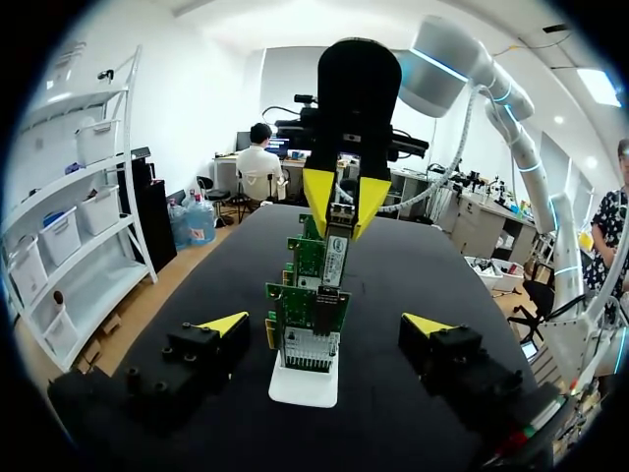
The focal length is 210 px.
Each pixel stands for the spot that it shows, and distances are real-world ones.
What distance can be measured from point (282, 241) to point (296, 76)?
3.084 m

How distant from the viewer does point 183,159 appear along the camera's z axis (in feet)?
6.170

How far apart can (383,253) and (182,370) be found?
510 millimetres

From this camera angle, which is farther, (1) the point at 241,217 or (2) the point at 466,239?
(1) the point at 241,217

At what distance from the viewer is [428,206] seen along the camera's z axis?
2583 mm

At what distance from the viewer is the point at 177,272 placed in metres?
1.381

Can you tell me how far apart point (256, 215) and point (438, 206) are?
8.105 feet

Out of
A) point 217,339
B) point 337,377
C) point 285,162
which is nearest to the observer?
point 217,339

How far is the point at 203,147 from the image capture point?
2.181 metres

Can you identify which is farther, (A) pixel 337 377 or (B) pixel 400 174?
(B) pixel 400 174

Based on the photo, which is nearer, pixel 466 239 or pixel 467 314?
pixel 467 314

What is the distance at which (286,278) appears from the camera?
241mm

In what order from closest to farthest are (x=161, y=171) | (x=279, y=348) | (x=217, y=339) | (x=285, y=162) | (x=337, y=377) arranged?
(x=217, y=339)
(x=279, y=348)
(x=337, y=377)
(x=161, y=171)
(x=285, y=162)

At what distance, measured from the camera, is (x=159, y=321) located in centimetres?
23.6

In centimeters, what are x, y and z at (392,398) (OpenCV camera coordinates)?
(8.5, 19.6, 19.1)

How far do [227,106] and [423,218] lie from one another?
124.85 inches

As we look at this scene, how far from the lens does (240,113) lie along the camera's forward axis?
2.699 metres

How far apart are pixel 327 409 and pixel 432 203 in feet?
9.296

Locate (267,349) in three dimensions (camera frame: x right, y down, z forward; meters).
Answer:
(-0.077, 0.148, 0.247)

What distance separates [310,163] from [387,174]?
67 millimetres

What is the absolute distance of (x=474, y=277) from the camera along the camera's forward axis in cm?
44.0

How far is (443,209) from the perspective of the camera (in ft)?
7.388

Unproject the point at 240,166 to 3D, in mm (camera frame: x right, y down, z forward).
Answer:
(-882, -778, 1957)
